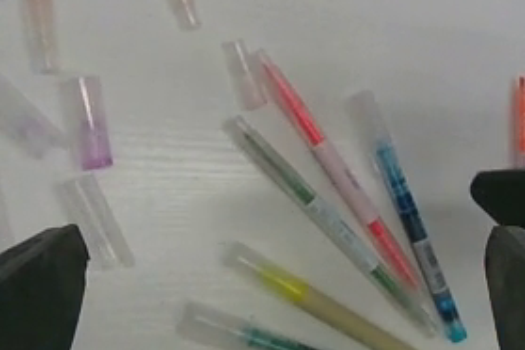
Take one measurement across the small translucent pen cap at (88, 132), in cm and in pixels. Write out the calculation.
True size ≈ 3.9 cm
Opposite edges: (78, 78), (96, 168)
Apparent size = √((96 - 78)² + (168 - 78)²) = 92 px
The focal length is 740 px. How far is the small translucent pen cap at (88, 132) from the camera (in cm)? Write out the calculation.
Distance = focal length × true size / apparent size = 740 × 3.9 / 92 = 31.4 cm
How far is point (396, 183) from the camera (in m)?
0.38
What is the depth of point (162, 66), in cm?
32.9
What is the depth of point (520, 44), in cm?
43.9
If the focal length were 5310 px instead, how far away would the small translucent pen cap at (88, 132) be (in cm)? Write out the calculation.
Distance = focal length × true size / apparent size = 5310 × 3.9 / 92 = 225.1 cm
